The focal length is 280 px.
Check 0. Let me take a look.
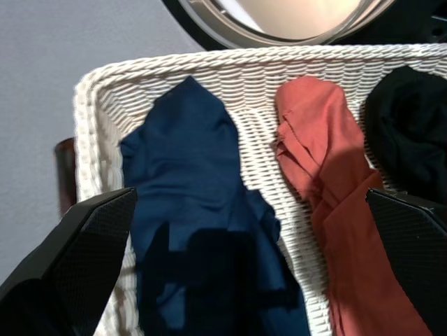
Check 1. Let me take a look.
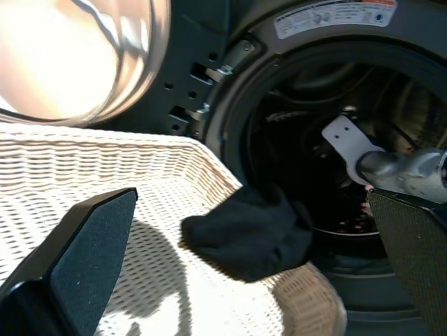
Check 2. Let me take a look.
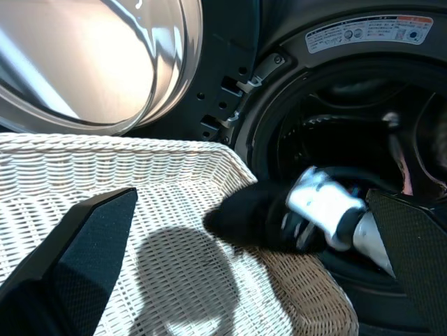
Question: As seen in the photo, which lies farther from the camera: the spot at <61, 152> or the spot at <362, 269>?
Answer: The spot at <362, 269>

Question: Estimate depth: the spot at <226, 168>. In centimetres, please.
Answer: 45.8 centimeters

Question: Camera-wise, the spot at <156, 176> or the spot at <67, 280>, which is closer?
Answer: The spot at <67, 280>

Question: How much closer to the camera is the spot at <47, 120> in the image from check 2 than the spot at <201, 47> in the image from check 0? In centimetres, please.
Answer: 10.5 centimeters

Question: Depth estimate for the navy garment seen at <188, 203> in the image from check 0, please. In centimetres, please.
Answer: 20.2 centimeters

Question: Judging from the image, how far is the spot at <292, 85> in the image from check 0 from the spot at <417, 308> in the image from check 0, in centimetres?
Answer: 25.2 centimeters

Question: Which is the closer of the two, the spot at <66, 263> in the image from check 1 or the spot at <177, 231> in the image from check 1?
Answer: The spot at <66, 263> in the image from check 1

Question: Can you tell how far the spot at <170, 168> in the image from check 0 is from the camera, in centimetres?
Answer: 21.3 centimeters

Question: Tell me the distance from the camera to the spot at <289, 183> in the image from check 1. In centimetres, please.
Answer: 52.3 centimeters

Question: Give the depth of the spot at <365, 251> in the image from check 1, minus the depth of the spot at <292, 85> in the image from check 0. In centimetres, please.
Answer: 13.3 centimeters

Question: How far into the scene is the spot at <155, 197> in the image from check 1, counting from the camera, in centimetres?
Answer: 37.2 centimeters

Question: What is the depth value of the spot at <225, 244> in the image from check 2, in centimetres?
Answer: 39.6 centimeters

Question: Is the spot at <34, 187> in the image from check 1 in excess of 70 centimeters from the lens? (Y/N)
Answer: N

